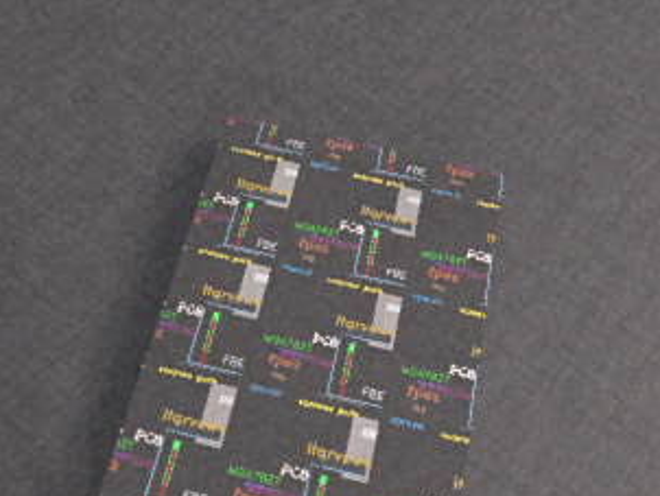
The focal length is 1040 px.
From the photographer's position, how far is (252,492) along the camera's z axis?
0.460 meters

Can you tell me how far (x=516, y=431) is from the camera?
0.514 m

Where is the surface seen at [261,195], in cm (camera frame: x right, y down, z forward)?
(-3.6, -2.8, 54.4)

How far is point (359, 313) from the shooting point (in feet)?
1.682

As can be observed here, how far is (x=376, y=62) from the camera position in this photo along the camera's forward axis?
63.5cm

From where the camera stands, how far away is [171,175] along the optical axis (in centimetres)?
57.5

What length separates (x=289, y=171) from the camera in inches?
21.82

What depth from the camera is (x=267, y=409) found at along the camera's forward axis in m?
0.482

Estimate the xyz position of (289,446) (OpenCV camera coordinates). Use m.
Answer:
(-0.018, 0.089, 0.473)

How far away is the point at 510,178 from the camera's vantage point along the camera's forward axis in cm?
59.7

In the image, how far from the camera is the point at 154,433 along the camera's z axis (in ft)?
1.543
